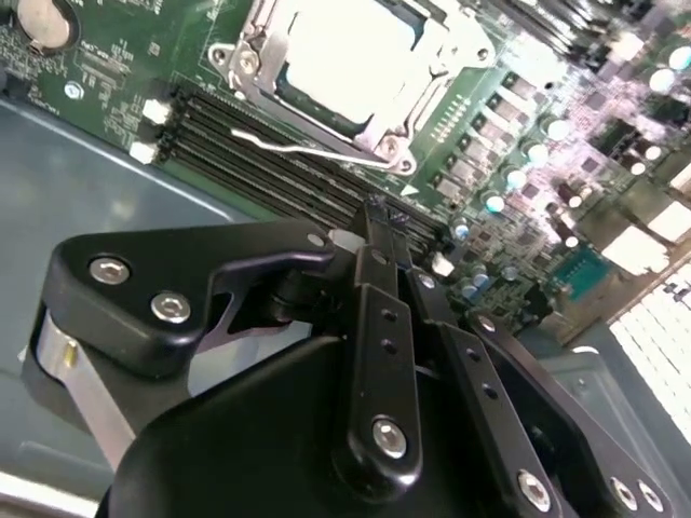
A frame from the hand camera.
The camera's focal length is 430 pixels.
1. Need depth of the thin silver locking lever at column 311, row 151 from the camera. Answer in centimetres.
19.8 centimetres, roughly.
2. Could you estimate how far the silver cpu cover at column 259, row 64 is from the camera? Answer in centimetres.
About 17.5 centimetres from the camera.
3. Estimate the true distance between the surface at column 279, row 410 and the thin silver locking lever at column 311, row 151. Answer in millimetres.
My estimate is 150 millimetres.
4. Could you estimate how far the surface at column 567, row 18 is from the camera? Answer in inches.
Depth: 6.4 inches.
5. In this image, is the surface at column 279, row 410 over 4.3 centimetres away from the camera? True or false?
true
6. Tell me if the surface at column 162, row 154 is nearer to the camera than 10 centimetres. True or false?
false
